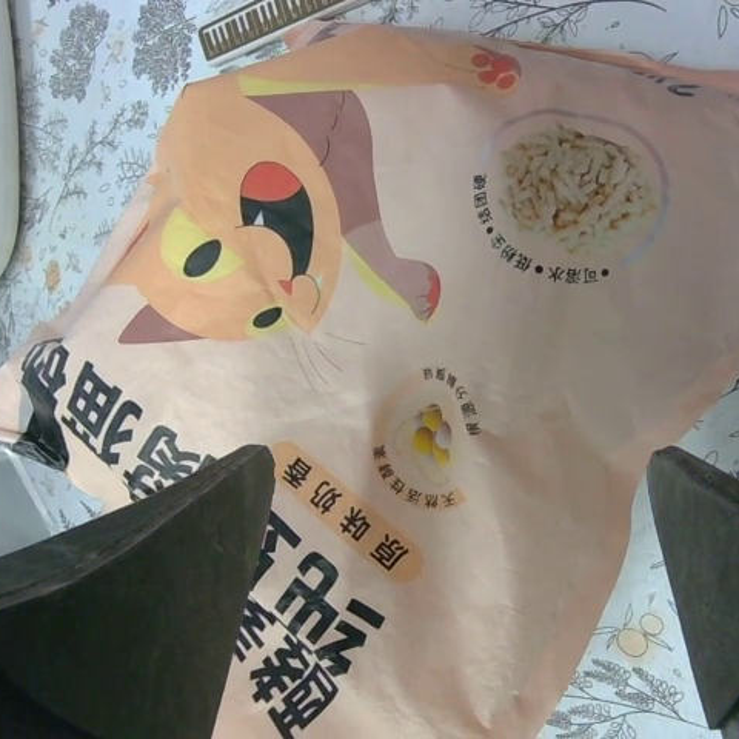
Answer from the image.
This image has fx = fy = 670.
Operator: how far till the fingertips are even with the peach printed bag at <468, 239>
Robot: ~5.5 centimetres
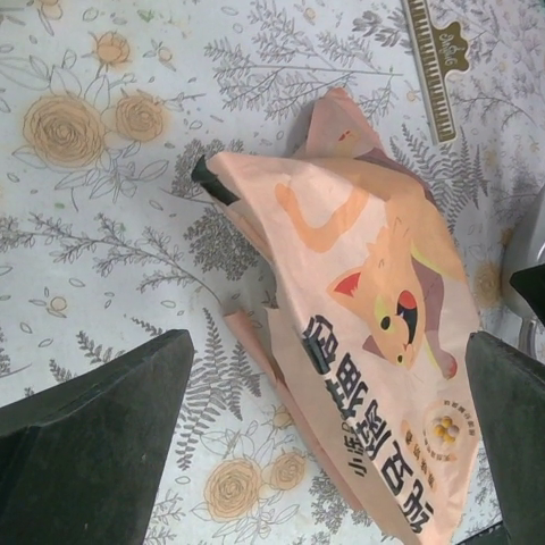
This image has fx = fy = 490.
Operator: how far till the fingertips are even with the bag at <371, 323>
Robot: ~7.4 centimetres
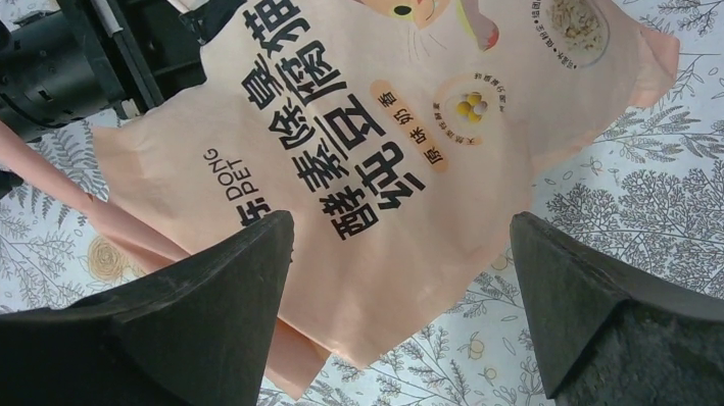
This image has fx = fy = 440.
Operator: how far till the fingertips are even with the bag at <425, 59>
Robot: ~9.1 centimetres
